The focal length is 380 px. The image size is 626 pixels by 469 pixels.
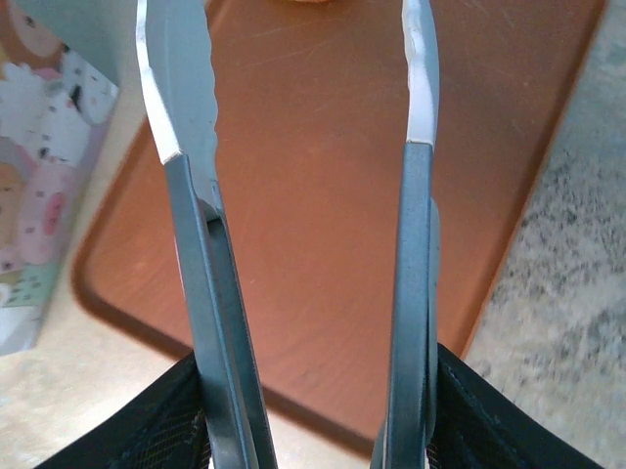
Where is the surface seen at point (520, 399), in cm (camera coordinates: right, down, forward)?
(13.5, 10.9, 24.7)

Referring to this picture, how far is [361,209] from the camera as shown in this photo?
0.268 metres

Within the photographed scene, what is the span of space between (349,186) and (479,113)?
0.106 metres

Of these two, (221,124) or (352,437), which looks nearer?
(352,437)

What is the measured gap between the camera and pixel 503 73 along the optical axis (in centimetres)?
27.3

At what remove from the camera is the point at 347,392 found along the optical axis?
0.253 m

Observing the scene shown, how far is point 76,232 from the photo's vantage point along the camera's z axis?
11.02 inches

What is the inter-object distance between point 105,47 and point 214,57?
93mm

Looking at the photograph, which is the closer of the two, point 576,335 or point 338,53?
point 576,335

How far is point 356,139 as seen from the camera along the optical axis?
0.274 meters

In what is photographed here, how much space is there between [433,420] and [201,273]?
0.058 meters

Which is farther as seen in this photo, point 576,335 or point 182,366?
point 576,335

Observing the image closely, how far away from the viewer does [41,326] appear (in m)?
0.277

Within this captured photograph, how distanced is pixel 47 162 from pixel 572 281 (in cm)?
35.2

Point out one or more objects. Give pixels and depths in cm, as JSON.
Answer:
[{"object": "board", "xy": [313, 195], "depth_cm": 27.1}]

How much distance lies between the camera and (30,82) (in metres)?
0.219

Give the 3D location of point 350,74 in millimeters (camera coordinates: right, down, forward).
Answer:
(28, -116, 281)

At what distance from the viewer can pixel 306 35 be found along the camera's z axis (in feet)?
0.945
